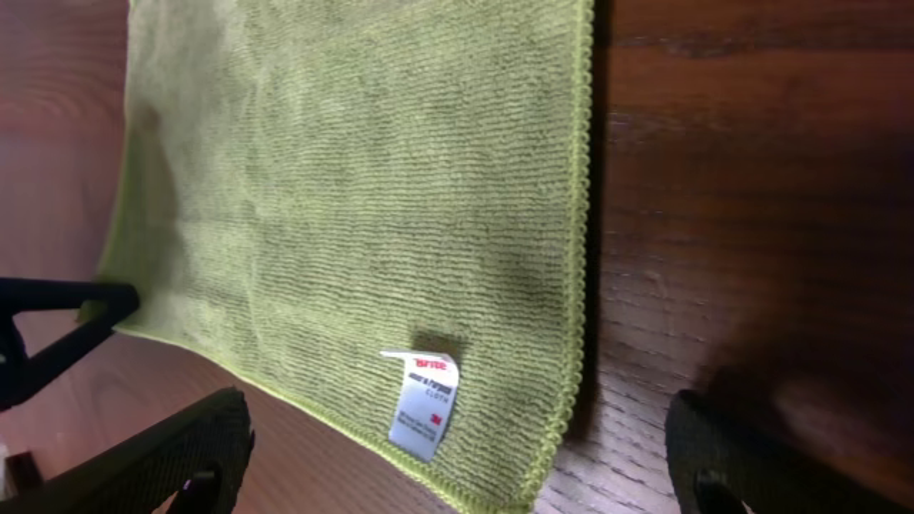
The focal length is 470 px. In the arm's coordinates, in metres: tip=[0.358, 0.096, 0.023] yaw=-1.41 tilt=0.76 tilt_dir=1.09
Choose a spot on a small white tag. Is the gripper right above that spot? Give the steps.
Small white tag: at (430, 370)
Spot straight below the gripper: (523, 390)
Offset right in the image ≈ -0.032 m
Offset up in the image ≈ 0.000 m
Image right, in the arm's axes = (cos(yaw), sin(yaw)) = (cos(-1.41), sin(-1.41)) = (0.160, -0.987)
Image up, in the arm's axes = (-sin(yaw), cos(yaw)) = (0.987, 0.160)
Move = offset right × image right + offset up × image up = -0.032 × (0.160, -0.987) + 0.000 × (0.987, 0.160) = (-0.005, 0.032) m
New position = tip + move = (0.358, 0.096) + (-0.005, 0.032) = (0.353, 0.128) m
Length of the move = √((-0.005)² + 0.032²) = 0.032 m
Lined up (within 0.02 m)? 0.032 ≥ 0.02, so no
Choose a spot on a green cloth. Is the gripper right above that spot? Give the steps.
Green cloth: at (353, 199)
Spot straight below the gripper: (523, 390)
Offset right in the image ≈ -0.068 m
Offset up in the image ≈ 0.054 m
Image right, in the arm's axes = (cos(yaw), sin(yaw)) = (cos(-1.41), sin(-1.41)) = (0.160, -0.987)
Image up, in the arm's axes = (-sin(yaw), cos(yaw)) = (0.987, 0.160)
Move = offset right × image right + offset up × image up = -0.068 × (0.160, -0.987) + 0.054 × (0.987, 0.160) = (0.042, 0.076) m
New position = tip + move = (0.358, 0.096) + (0.042, 0.076) = (0.400, 0.172) m
Length of the move = √(0.042² + 0.076²) = 0.087 m
Lined up (within 0.02 m)? 0.087 ≥ 0.02, so no
